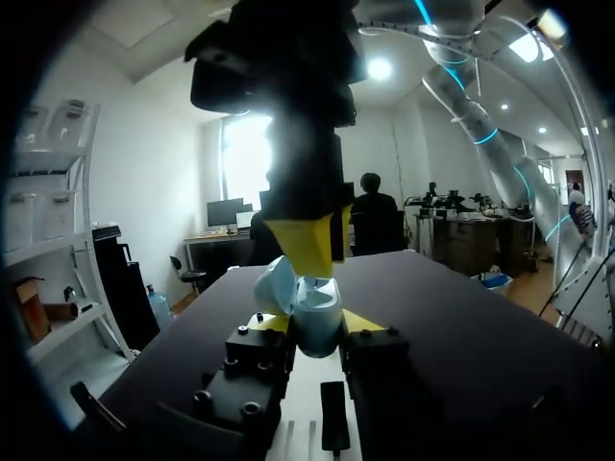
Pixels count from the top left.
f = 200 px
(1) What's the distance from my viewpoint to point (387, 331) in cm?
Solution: about 8.2 centimeters
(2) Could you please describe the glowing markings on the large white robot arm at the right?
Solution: Glowing blue rings
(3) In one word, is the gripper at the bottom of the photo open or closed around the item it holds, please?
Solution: Closed
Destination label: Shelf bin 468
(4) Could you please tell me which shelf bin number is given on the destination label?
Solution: The destination label gives shelf bin number 468.
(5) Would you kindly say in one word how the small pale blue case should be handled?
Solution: Gently
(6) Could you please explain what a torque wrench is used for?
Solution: A torque wrench is used to tighten a bolt or nut to a specific torque.
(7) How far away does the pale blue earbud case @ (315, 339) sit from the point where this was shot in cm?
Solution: about 9.7 centimeters
